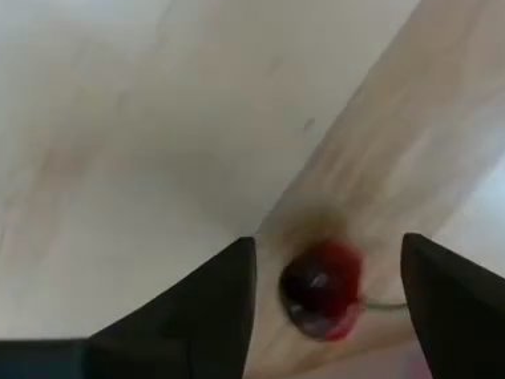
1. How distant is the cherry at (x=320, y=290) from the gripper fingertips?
approx. 0.6in
